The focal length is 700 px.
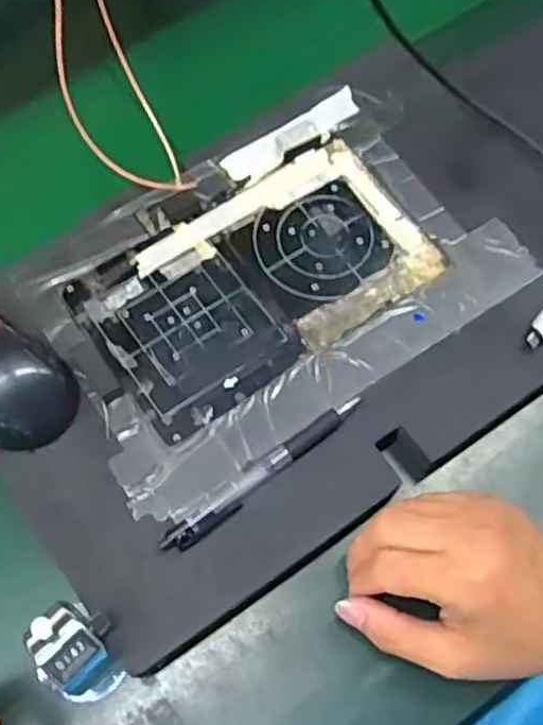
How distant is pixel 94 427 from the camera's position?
0.407 metres

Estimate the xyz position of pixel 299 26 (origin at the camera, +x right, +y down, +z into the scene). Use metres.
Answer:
(0.024, -0.294, 0.691)

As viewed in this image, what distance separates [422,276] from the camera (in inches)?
17.84

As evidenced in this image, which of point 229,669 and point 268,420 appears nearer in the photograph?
point 229,669

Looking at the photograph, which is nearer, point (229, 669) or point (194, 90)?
point (229, 669)

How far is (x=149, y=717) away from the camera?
0.357 meters

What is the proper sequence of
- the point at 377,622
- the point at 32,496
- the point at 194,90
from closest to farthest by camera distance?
1. the point at 377,622
2. the point at 32,496
3. the point at 194,90

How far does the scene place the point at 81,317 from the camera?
0.440 meters

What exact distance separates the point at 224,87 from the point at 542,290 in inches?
16.83

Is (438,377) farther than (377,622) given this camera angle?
Yes

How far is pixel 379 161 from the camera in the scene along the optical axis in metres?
0.493

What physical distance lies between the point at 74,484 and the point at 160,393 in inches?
2.89

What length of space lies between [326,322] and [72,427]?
16.5 cm

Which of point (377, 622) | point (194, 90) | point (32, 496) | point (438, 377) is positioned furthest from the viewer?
point (194, 90)

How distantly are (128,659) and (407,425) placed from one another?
20.5 centimetres

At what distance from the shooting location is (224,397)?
0.418 metres

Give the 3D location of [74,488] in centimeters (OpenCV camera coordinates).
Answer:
(-11.2, 7.3, 38.9)

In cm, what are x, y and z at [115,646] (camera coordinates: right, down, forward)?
(-8.3, 15.1, 35.0)

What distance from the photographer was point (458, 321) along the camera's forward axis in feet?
1.441

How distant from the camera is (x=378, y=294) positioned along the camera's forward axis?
44.7cm

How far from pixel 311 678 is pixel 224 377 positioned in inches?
7.14

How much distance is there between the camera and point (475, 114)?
1.663 feet

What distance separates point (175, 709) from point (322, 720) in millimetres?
81
